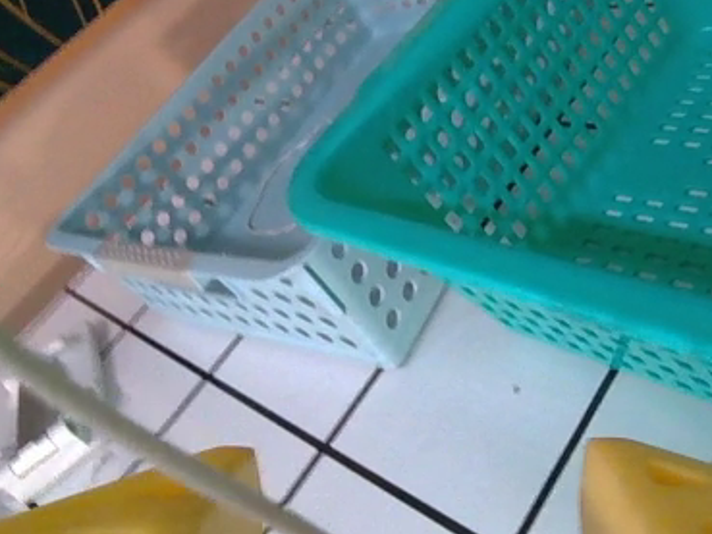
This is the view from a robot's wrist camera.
**How far is the spot at pixel 369,317 located from the spot at pixel 660,461? Report lengths in cm. Tell me briefly.**
About 23.1 centimetres.

**How far is the spot at pixel 6,494 located from the spot at pixel 265,338? Report lengths in cm. Tell me briefly.**
About 15.8 centimetres.

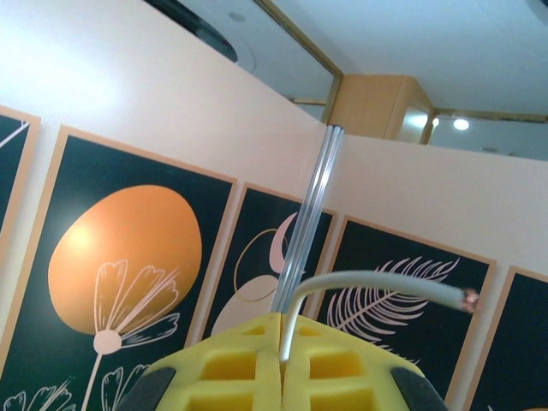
**How far is the spot at pixel 318,349 located from the spot at pixel 247,60? Report lengths in cm. Tell me briefly.**
About 385.6 centimetres.

**How far is the spot at pixel 484,23 located from the spot at pixel 98,312? Report lengths in cm. Tell me briefly.**
About 240.6 centimetres.

